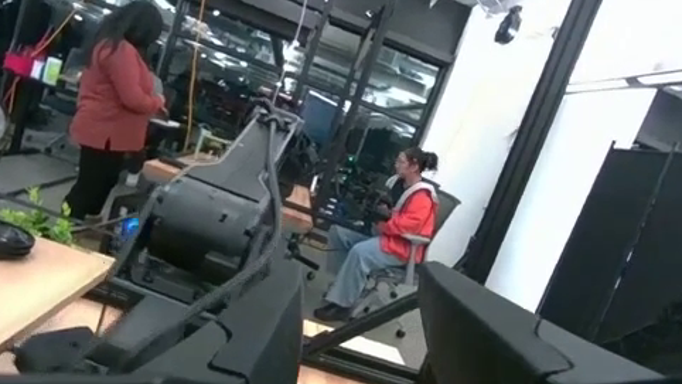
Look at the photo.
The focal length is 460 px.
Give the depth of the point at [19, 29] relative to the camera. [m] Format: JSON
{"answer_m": 3.838}
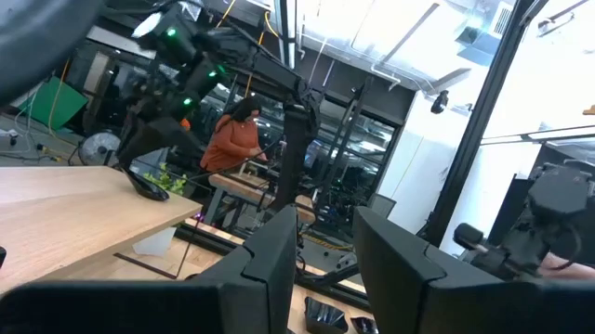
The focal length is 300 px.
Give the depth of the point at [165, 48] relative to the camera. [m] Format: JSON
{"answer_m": 0.442}
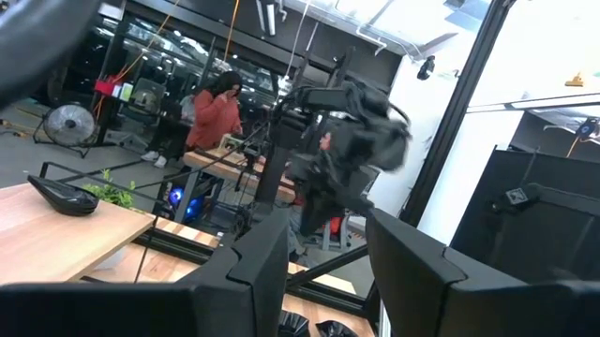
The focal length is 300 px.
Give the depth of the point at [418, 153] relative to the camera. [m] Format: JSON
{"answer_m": 3.800}
